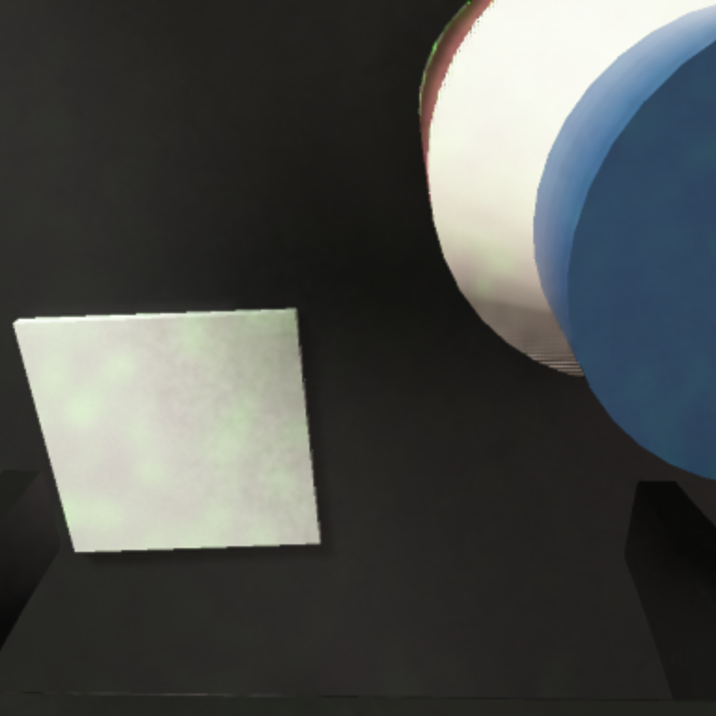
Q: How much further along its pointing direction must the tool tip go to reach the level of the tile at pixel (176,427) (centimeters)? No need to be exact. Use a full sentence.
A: The forward offset of the tile at pixel (176,427) from the gripper's fingertips along the approach axis is 3 cm.
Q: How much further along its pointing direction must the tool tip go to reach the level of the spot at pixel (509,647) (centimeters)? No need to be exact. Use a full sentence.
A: The forward offset of the spot at pixel (509,647) from the gripper's fingertips along the approach axis is 3 cm.
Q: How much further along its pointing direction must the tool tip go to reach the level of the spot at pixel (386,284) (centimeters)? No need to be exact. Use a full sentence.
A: The forward offset of the spot at pixel (386,284) from the gripper's fingertips along the approach axis is 4 cm.
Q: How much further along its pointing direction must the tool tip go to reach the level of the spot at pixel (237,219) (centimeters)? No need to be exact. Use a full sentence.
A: The forward offset of the spot at pixel (237,219) from the gripper's fingertips along the approach axis is 4 cm.
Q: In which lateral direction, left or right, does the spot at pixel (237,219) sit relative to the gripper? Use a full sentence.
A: Relative to my fingers, the spot at pixel (237,219) is on my left.
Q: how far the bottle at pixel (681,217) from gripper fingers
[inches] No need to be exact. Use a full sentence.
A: The gap from the gripper tips to the bottle at pixel (681,217) is around 4 in.
